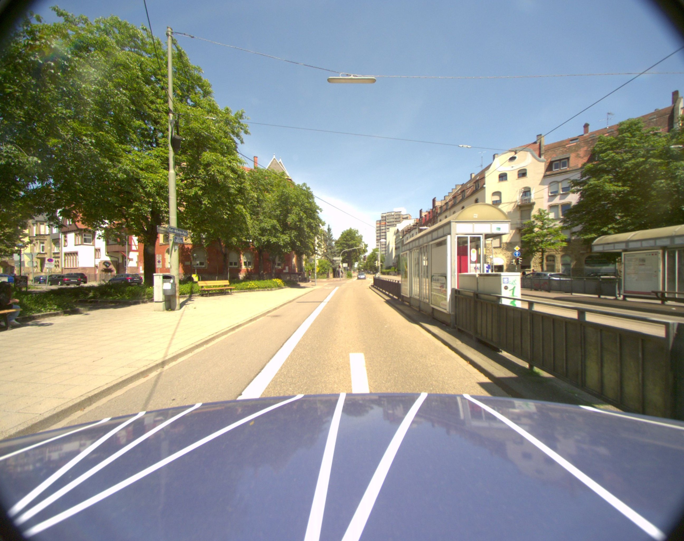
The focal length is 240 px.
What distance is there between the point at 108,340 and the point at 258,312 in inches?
178

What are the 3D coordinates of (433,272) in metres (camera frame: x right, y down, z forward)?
(2.49, -0.03, 6.65)

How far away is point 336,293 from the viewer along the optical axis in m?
18.6

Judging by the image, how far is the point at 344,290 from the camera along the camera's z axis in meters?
21.2

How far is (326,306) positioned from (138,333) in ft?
22.8

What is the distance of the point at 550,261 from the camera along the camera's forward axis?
34.5 metres

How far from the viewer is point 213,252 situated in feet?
108

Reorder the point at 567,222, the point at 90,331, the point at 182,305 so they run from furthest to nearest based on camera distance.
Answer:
the point at 567,222 → the point at 182,305 → the point at 90,331

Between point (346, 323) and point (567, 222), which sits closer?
point (346, 323)

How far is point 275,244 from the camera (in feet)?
67.9

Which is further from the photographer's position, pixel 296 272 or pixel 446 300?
pixel 296 272

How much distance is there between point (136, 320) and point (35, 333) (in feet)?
6.57

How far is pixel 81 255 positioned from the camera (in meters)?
40.7

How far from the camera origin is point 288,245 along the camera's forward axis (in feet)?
73.7

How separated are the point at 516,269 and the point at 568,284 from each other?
2745 cm

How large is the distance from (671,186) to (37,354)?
28799 mm

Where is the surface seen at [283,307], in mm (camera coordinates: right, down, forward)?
(-2846, 1593, 11332)

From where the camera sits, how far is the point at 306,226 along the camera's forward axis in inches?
858

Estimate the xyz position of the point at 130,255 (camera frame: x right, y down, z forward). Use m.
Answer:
(-36.47, -3.07, 41.20)

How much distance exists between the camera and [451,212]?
52.0 m

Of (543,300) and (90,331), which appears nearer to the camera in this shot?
(90,331)

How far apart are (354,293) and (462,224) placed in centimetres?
1286

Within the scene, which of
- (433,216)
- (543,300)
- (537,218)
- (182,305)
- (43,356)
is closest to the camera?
(43,356)
